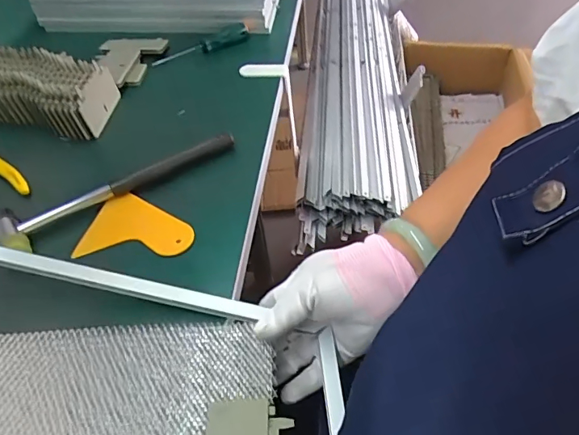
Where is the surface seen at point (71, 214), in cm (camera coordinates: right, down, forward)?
(-20.0, -0.3, 44.4)

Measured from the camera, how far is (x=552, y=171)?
19.0cm

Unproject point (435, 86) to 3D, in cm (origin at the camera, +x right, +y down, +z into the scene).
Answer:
(33.1, -29.5, 102.1)

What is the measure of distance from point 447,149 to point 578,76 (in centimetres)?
69.2

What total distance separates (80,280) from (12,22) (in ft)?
2.897

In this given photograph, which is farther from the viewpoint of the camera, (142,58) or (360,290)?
(142,58)

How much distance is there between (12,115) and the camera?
54.3 centimetres

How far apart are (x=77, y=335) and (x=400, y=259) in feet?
0.801

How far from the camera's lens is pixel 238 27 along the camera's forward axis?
25.15 inches

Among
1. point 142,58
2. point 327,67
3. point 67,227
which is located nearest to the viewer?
point 67,227

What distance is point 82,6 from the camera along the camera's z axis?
67.2 centimetres

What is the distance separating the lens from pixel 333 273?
1.062ft

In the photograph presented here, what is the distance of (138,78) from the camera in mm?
602

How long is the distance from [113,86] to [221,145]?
0.564 ft

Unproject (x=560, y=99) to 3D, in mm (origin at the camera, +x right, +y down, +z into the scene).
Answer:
(163, -71, 266)

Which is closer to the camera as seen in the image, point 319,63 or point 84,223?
point 84,223

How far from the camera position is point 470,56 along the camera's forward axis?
1043mm

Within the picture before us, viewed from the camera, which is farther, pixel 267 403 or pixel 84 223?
pixel 84 223

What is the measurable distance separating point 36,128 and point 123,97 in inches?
4.00

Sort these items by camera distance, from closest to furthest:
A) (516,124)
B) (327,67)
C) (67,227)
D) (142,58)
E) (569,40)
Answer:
1. (569,40)
2. (516,124)
3. (67,227)
4. (142,58)
5. (327,67)

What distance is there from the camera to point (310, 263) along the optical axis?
33.9cm

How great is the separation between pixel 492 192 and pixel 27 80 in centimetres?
49.2

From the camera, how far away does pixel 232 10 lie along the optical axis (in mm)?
633
